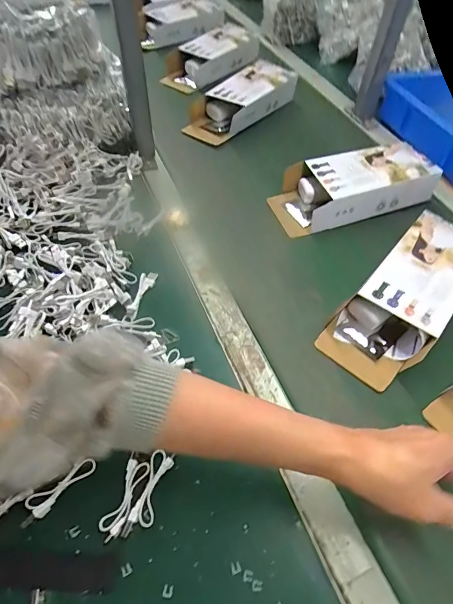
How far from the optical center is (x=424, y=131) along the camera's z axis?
28.84 inches

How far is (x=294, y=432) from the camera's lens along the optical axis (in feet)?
0.84

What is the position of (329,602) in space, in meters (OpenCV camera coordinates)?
(0.083, 0.245, 0.298)

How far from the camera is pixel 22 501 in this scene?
330 millimetres

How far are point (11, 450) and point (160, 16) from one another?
3.488ft

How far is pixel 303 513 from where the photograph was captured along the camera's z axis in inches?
13.30

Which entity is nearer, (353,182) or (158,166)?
(353,182)

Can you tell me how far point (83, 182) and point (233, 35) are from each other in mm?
586

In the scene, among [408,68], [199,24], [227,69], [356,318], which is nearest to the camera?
[356,318]

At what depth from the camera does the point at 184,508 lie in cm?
33.5

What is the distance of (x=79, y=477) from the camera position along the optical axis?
34.3 centimetres

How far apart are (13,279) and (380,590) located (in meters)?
0.51

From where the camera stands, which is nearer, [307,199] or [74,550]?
[74,550]

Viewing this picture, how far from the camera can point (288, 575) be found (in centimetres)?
30.8

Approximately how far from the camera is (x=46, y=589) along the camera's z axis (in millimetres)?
300

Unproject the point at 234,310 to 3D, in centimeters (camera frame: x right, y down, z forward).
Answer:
(1.0, 1.1, 46.9)

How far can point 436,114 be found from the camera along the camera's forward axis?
73.5 centimetres

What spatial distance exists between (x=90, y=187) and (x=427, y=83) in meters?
0.70

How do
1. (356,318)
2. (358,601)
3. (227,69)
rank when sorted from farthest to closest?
(227,69) → (356,318) → (358,601)

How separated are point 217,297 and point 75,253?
0.655 feet

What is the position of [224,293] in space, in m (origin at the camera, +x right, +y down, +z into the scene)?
(-0.002, -0.011, 0.484)

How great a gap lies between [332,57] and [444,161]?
376mm

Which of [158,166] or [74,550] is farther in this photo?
[158,166]
